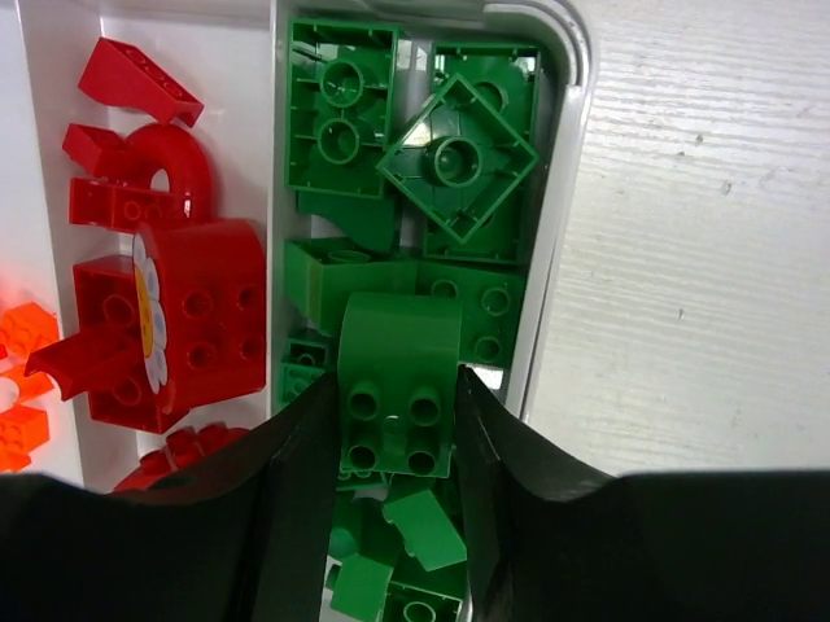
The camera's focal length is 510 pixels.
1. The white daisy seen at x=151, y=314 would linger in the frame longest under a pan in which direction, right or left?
Left.
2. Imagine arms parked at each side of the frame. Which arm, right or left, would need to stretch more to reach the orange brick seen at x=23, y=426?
Right.
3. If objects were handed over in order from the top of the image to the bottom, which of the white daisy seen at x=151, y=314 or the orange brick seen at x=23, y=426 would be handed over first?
The white daisy.
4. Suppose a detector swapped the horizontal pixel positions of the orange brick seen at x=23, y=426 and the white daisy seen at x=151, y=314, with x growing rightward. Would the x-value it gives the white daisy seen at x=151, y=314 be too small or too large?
Too small.
